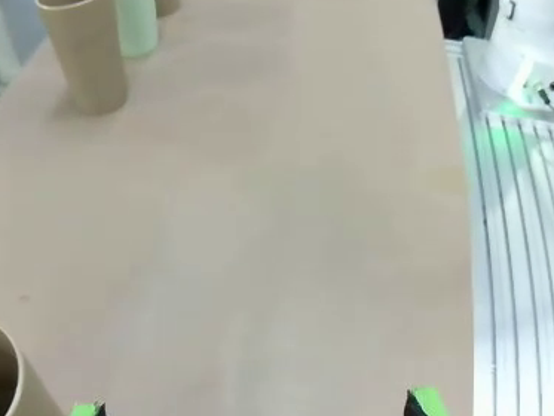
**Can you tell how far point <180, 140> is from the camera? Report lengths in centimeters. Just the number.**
60.4

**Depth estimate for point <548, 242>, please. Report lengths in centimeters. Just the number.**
69.8

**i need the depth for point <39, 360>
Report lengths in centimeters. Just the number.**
42.0

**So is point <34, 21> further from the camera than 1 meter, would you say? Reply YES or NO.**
YES

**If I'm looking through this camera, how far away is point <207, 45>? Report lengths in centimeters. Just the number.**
73.6

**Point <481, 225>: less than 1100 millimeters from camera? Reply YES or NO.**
YES

